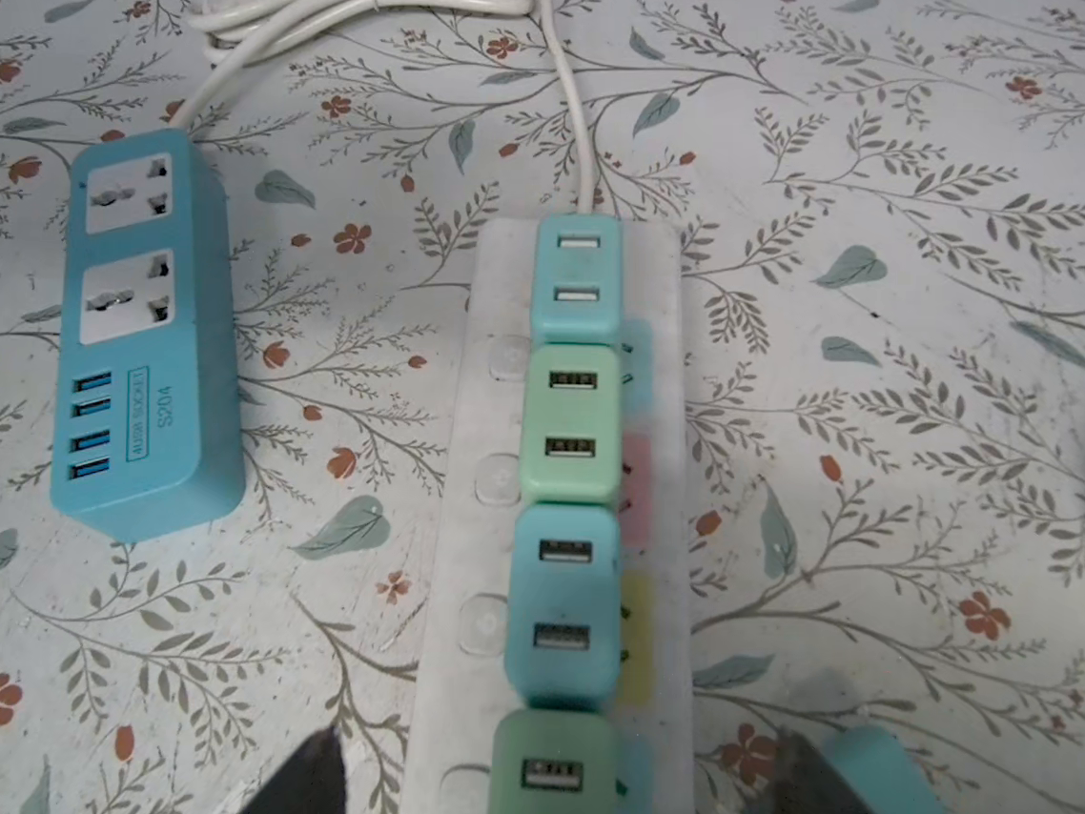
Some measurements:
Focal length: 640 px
**Which side, right or left, should the arm veer to avoid clipping the blue power strip?
A: left
B: right**
B: right

**With x growing to the right, is centre_x minus the blue power strip's x greater than zero?
A: no
B: yes**
B: yes

